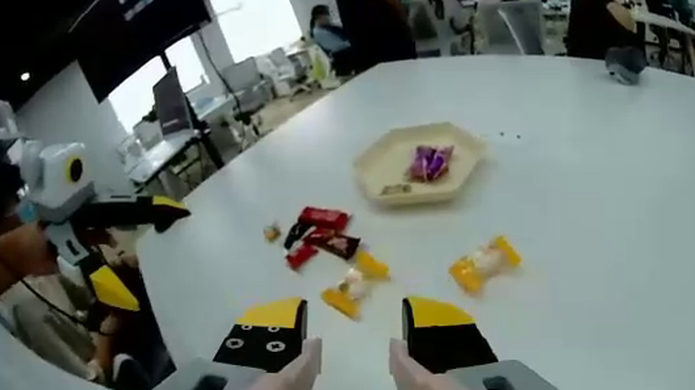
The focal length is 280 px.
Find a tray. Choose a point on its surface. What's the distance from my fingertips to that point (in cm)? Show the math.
Where the fingertips would meet: at (378, 284), depth: about 12.8 cm
Tray: at (381, 166), depth: about 48.2 cm
Forward = object depth - fingertip depth = 48.2 - 12.8 = 35.4 cm
Right of the fingertips: about 3.4 cm
Down from the fingertips: about -6.3 cm
Distance = sqrt(forward^2 + right^2 + down^2) = sqrt(35.4^2 + 3.4^2 + (-6.3)^2) = 36.1 cm
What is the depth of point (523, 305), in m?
0.21
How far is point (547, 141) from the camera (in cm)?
38.9
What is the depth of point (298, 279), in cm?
33.2
